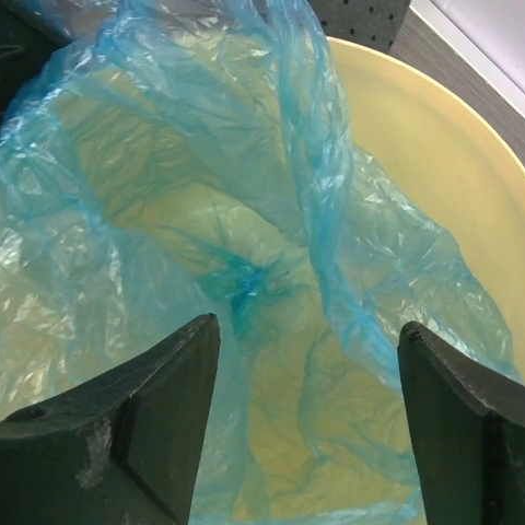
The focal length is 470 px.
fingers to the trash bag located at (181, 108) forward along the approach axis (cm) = 6.4
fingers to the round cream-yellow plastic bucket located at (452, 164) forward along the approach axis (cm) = 8.2
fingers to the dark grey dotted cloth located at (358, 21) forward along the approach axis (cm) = 30.2
